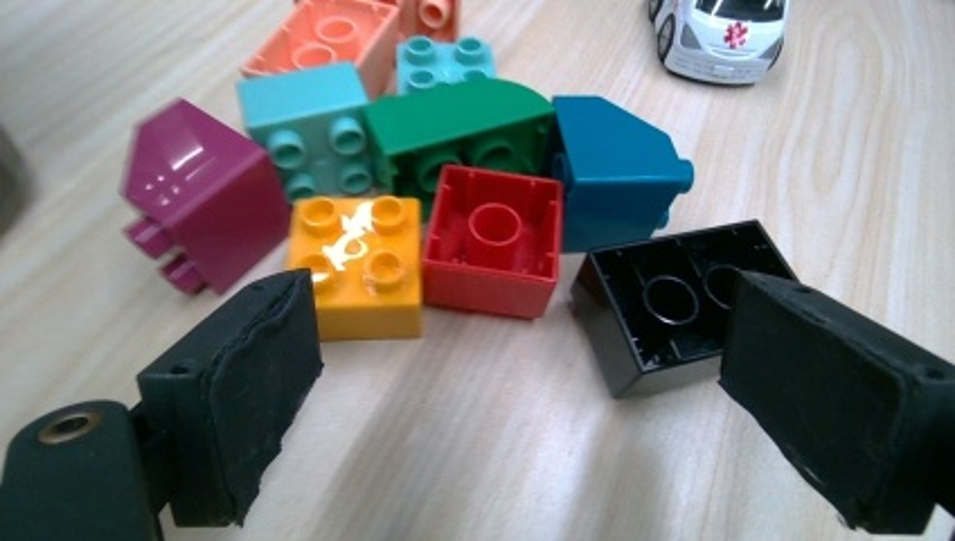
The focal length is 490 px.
What would you say the width of the red brick @ (496, 255) is?
(a) 2 centimeters
(b) 3 centimeters
b
How distant is the black brick @ (665, 298) from the yellow brick @ (359, 264)?
(a) 15 centimeters
(b) 8 centimeters
b
Compute the depth of the counter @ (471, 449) in camera coordinates.
(a) 72 centimeters
(b) 39 centimeters
(c) 12 centimeters
(d) 21 centimeters
c
